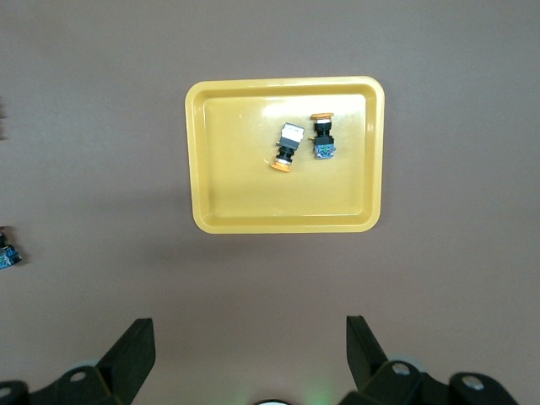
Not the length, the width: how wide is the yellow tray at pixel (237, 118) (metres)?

~0.331 m

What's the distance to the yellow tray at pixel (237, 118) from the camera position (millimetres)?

~575 mm

